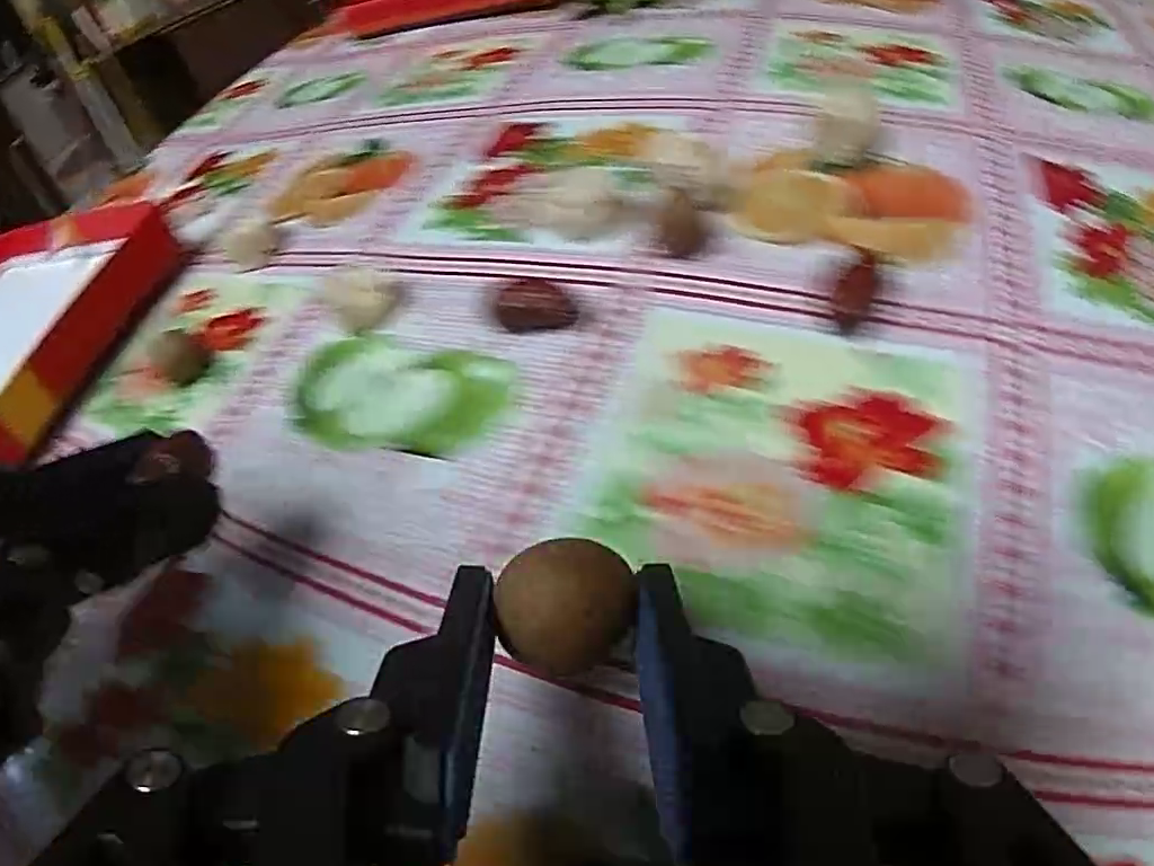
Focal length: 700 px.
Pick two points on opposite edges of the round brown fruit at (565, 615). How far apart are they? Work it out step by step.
Physical size ≈ 2.4 cm
Edge pixels: (565, 538), (565, 679)
Size in pixels = 679 − 538 = 141 px
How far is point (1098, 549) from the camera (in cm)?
12.3
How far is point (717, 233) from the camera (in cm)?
22.4
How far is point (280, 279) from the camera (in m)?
0.278
